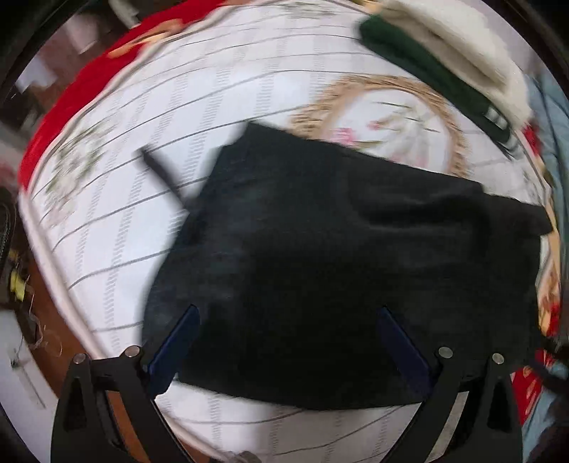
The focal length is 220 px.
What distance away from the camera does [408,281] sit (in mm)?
162

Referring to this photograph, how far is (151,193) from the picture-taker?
0.184 metres

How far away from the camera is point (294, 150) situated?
19.4cm

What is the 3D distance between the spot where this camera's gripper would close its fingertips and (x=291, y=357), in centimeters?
5.9

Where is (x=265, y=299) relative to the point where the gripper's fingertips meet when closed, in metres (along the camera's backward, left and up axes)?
(-0.033, 0.014, -0.009)

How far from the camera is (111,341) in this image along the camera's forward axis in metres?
0.152

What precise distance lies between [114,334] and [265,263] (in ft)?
0.565

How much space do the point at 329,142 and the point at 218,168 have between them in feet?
0.365

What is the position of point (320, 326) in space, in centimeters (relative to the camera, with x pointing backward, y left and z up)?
(-15.7, -2.8, -6.5)

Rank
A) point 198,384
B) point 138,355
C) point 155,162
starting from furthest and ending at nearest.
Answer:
point 155,162 > point 198,384 > point 138,355

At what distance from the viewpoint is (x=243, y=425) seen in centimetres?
14.1

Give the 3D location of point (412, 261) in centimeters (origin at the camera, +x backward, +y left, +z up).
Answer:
(-16.6, -11.1, -1.7)

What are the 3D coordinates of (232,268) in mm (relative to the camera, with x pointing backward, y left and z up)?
(-168, 41, -21)

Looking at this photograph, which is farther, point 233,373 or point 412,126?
point 412,126

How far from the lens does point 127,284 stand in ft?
0.542

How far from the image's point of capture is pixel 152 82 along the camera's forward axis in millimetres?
221

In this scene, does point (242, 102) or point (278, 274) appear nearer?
point (278, 274)

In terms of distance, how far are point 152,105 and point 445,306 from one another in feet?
1.334

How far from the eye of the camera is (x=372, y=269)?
16.5 cm

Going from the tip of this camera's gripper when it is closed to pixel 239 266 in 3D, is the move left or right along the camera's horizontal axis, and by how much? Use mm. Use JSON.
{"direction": "left", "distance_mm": 35}

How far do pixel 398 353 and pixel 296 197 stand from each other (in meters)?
0.139

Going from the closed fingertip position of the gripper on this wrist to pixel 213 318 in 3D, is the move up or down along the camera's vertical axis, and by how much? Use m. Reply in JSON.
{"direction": "down", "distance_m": 0.026}

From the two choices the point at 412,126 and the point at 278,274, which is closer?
the point at 278,274

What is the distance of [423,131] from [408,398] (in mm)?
309

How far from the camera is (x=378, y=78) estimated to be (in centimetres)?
23.6

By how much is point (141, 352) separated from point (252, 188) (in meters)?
0.152

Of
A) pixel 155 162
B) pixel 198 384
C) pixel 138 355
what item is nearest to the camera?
pixel 138 355
